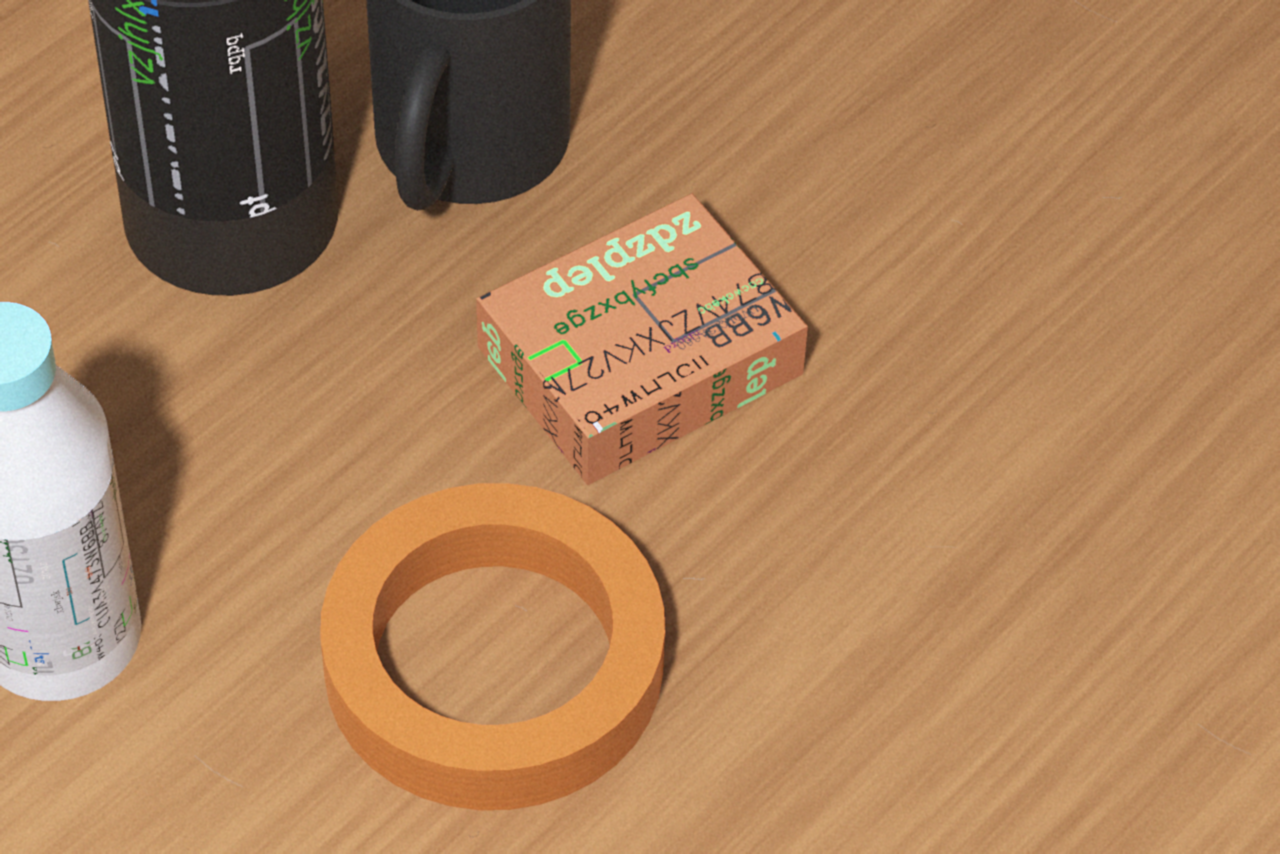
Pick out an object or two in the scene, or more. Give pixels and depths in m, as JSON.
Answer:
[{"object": "mug", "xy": [470, 95], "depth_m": 1.169}]

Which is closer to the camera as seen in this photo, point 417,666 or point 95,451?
point 95,451

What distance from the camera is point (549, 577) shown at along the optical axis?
111.9 cm

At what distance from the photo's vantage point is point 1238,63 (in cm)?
126.3

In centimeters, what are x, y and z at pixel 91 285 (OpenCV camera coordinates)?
(-19.1, -4.9, 118.9)

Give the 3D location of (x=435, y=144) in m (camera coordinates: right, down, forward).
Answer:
(-0.071, -0.098, 1.192)

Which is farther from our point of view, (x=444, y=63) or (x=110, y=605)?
(x=444, y=63)

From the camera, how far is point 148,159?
3.737 feet

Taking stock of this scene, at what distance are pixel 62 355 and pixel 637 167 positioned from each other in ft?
0.708

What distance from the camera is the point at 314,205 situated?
117.7cm

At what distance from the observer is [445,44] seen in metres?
1.150

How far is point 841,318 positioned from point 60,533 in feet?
0.994

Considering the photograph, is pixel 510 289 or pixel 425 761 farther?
pixel 510 289

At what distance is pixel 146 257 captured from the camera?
1188 millimetres

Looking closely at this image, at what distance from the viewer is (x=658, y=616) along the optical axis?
3.551 feet

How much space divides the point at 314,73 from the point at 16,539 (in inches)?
8.08

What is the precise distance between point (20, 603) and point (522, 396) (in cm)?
19.9

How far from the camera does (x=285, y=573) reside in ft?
3.669
